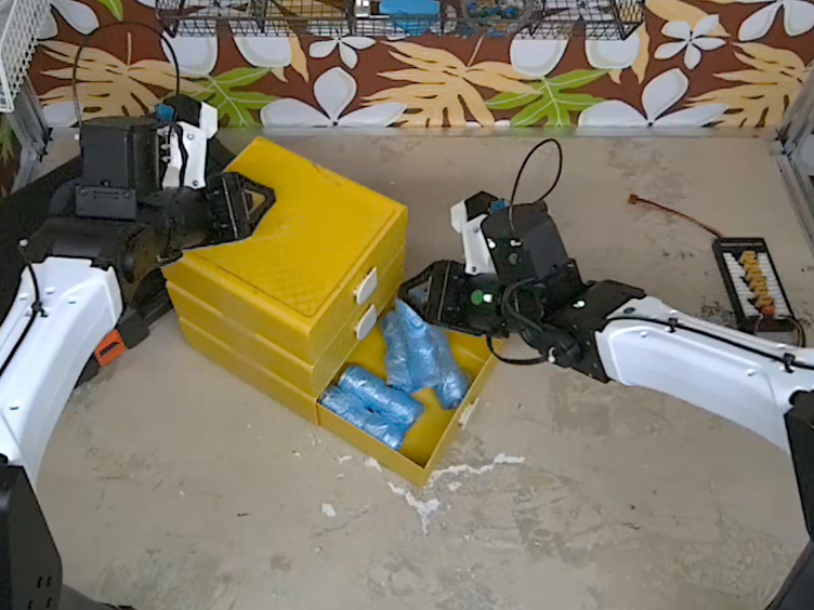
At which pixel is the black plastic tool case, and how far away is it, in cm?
(43, 220), 62.6 cm
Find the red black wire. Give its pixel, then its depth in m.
(633, 198), 1.144 m
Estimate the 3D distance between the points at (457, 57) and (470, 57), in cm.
1.9
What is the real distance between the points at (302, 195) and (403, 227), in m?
0.117
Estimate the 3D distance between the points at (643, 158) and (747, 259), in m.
0.225
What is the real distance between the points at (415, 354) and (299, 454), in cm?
17.7
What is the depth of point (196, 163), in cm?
75.1
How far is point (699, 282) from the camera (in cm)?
107.2
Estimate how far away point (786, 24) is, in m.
1.123
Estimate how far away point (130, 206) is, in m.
0.650
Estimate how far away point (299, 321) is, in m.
0.767
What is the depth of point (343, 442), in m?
0.924
